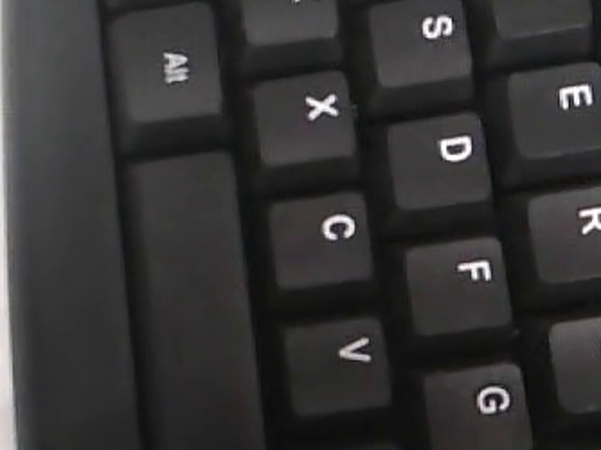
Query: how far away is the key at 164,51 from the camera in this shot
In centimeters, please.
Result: 13.4 cm
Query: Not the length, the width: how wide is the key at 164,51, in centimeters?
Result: 1.6 cm
